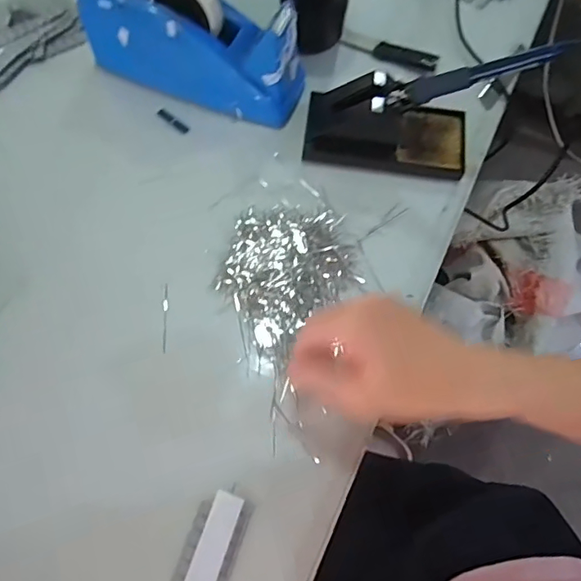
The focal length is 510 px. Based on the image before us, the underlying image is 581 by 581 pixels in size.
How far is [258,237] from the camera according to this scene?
1.558 feet

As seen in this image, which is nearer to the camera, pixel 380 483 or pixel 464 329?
pixel 380 483

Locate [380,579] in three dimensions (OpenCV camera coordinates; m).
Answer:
(0.097, 0.311, 0.559)

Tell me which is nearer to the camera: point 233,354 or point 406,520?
point 233,354

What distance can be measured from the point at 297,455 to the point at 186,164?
11.54 inches

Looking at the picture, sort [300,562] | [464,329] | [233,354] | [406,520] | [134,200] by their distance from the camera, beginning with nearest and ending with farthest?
[300,562]
[233,354]
[134,200]
[406,520]
[464,329]

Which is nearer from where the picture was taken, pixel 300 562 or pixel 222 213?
pixel 300 562

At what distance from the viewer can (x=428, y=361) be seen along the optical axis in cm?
31.7

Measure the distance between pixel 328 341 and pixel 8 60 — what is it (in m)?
0.464

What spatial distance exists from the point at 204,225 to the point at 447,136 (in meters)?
0.258

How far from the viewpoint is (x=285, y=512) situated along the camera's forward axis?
1.301ft

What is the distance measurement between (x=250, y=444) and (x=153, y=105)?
1.153 ft

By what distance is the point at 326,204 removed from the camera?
1.604 ft

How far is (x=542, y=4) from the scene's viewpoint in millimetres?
595

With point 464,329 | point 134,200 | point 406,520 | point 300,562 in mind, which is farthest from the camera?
point 464,329

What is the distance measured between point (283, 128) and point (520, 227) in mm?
561

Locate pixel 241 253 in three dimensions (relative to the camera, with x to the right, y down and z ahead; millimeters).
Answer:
(-44, -35, 469)

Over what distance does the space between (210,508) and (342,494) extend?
0.102 meters

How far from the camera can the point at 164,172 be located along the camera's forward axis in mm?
504

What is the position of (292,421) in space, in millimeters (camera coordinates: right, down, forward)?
(2, 107, 422)

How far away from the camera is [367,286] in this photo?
1.523ft

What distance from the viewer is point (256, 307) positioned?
45.4 centimetres

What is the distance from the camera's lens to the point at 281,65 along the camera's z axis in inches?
18.57
